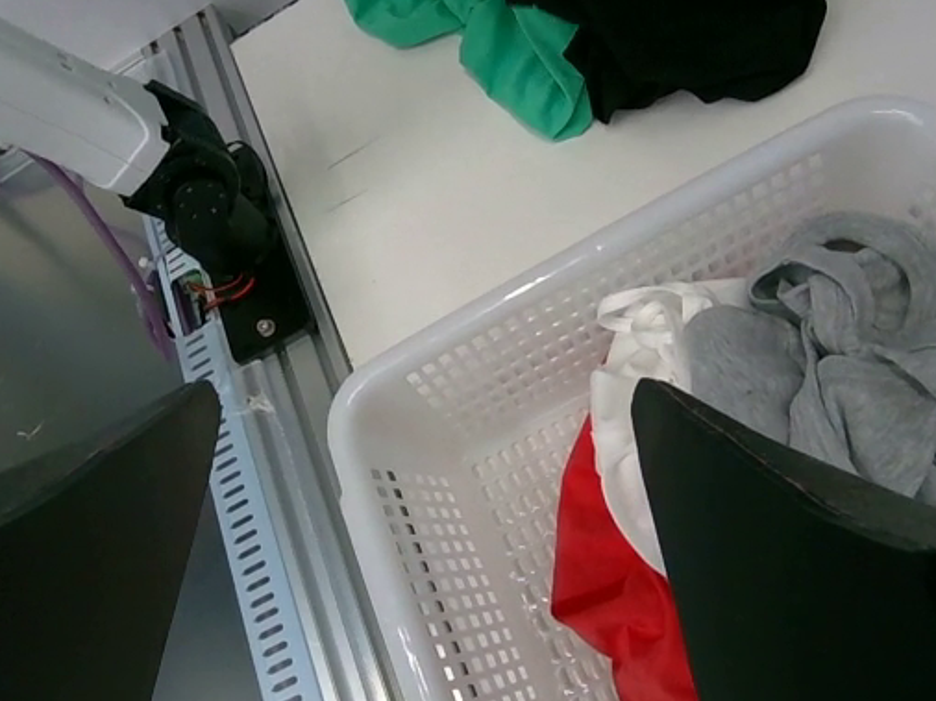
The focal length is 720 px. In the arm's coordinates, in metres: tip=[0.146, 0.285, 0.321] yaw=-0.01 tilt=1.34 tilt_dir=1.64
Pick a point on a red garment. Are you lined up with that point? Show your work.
Red garment: at (615, 600)
Where the gripper would land, going straight down: (598, 559)
Offset right in the image: about 0.007 m
Offset up in the image: about -0.022 m
Image right, in the arm's axes = (cos(yaw), sin(yaw)) = (cos(-0.01), sin(-0.01)) = (1.000, -0.010)
Image up, in the arm's axes = (-sin(yaw), cos(yaw)) = (0.010, 1.000)
Move = offset right * image right + offset up * image up = 0.007 * (1.000, -0.010) + (-0.022) * (0.010, 1.000) = (0.007, -0.022) m
Target = tip + move = (0.146, 0.285) + (0.007, -0.022) = (0.153, 0.263) m
Distance to move = sqrt(0.007^2 + (-0.022)^2) = 0.023 m
Lined up (within 0.02 m)? 0.023 >= 0.02, so no
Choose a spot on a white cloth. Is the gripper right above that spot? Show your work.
White cloth: at (646, 319)
Where the gripper would land, going straight down: (598, 559)
Offset right in the image: about 0.043 m
Offset up in the image: about 0.110 m
Image right, in the arm's axes = (cos(yaw), sin(yaw)) = (cos(-0.01), sin(-0.01)) = (1.000, -0.010)
Image up, in the arm's axes = (-sin(yaw), cos(yaw)) = (0.010, 1.000)
Move = offset right * image right + offset up * image up = 0.043 * (1.000, -0.010) + 0.110 * (0.010, 1.000) = (0.044, 0.110) m
Target = tip + move = (0.146, 0.285) + (0.044, 0.110) = (0.190, 0.395) m
Distance to move = sqrt(0.044^2 + 0.110^2) = 0.118 m
Lined up (within 0.02 m)? 0.118 >= 0.02, so no
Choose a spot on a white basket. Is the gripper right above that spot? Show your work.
White basket: at (450, 430)
Where the gripper would land, going straight down: (598, 559)
Offset right in the image: about -0.081 m
Offset up in the image: about 0.078 m
Image right, in the arm's axes = (cos(yaw), sin(yaw)) = (cos(-0.01), sin(-0.01)) = (1.000, -0.010)
Image up, in the arm's axes = (-sin(yaw), cos(yaw)) = (0.010, 1.000)
Move = offset right * image right + offset up * image up = -0.081 * (1.000, -0.010) + 0.078 * (0.010, 1.000) = (-0.080, 0.079) m
Target = tip + move = (0.146, 0.285) + (-0.080, 0.079) = (0.066, 0.364) m
Distance to move = sqrt((-0.080)^2 + 0.079^2) = 0.112 m
Lined up (within 0.02 m)? 0.112 >= 0.02, so no
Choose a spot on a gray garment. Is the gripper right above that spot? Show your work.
Gray garment: at (874, 352)
Where the gripper would land, going straight down: (598, 559)
Offset right in the image: about 0.125 m
Offset up in the image: about 0.057 m
Image right, in the arm's axes = (cos(yaw), sin(yaw)) = (cos(-0.01), sin(-0.01)) = (1.000, -0.010)
Image up, in the arm's axes = (-sin(yaw), cos(yaw)) = (0.010, 1.000)
Move = offset right * image right + offset up * image up = 0.125 * (1.000, -0.010) + 0.057 * (0.010, 1.000) = (0.126, 0.056) m
Target = tip + move = (0.146, 0.285) + (0.126, 0.056) = (0.272, 0.341) m
Distance to move = sqrt(0.126^2 + 0.056^2) = 0.138 m
Lined up (within 0.02 m)? 0.138 >= 0.02, so no
